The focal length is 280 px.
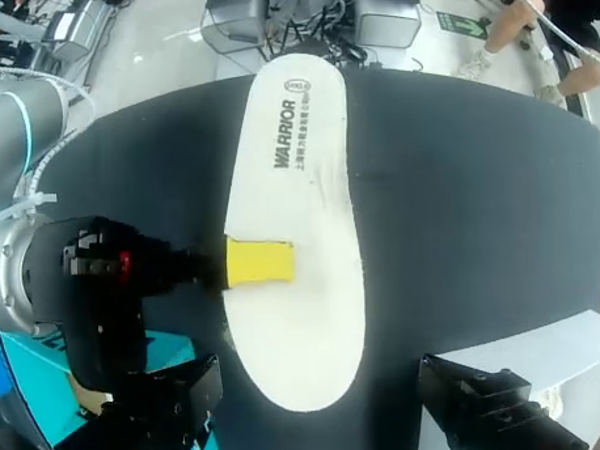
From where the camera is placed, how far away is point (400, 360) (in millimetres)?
326

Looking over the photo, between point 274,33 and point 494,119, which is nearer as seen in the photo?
point 494,119

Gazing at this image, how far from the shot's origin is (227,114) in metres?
0.34

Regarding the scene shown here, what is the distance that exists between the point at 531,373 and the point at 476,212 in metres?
0.22

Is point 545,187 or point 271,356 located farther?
point 545,187

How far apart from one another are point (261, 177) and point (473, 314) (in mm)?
334

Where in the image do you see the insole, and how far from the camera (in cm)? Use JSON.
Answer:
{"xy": [288, 215], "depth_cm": 16.2}

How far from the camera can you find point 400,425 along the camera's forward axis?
328 millimetres

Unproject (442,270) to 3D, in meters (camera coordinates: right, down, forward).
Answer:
(0.180, 0.054, 0.317)

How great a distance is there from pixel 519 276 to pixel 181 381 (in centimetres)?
42.2

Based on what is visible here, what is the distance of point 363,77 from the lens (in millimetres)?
320

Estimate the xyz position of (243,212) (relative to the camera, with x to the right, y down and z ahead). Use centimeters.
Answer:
(-3.3, -0.8, 16.0)

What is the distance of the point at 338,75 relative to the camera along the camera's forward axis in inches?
6.97

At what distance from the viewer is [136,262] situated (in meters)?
0.13

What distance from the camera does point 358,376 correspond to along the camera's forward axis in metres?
0.33

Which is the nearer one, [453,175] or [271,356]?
[271,356]

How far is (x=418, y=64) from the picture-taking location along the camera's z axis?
98.8 cm

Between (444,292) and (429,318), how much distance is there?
0.04m
